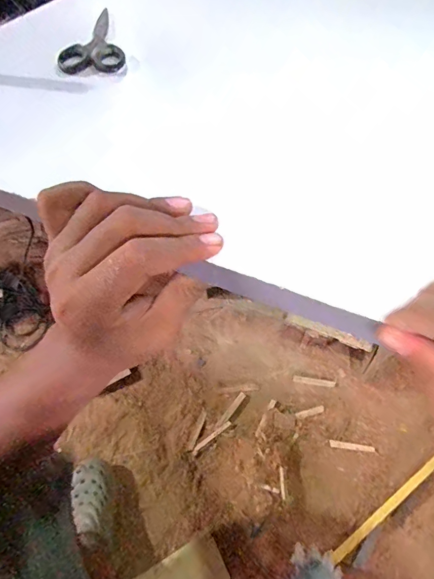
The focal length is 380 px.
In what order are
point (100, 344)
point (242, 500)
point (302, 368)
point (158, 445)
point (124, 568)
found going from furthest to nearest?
1. point (302, 368)
2. point (158, 445)
3. point (242, 500)
4. point (124, 568)
5. point (100, 344)

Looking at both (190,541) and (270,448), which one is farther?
(270,448)

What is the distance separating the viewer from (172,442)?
3.001 feet

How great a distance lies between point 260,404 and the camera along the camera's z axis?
0.965 metres

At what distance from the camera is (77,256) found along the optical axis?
213mm

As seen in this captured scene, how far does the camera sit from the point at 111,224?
0.210 meters

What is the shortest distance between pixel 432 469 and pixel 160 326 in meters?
0.820

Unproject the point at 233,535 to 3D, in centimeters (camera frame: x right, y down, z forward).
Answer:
(3.4, 49.5, 78.7)

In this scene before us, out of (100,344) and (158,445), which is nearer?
(100,344)

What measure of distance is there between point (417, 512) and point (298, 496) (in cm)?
24.6

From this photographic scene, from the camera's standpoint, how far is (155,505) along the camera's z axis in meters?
0.823

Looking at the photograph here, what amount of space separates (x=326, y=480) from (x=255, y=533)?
0.186m

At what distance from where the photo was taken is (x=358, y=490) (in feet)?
2.724

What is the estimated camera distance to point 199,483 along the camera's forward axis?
85.1 centimetres

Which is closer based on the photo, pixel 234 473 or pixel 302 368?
pixel 234 473

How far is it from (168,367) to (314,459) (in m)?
0.420

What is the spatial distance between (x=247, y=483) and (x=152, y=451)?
0.230 m

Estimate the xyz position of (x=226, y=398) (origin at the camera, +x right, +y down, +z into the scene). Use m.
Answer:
(0.024, 0.274, 0.975)

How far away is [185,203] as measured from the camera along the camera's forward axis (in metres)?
0.238

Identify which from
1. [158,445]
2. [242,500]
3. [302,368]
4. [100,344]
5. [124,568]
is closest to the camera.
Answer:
[100,344]

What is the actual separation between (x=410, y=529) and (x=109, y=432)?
686 millimetres

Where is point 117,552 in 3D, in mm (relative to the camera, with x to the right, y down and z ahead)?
(-187, 494, 740)

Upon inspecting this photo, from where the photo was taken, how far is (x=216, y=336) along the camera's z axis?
1063 millimetres
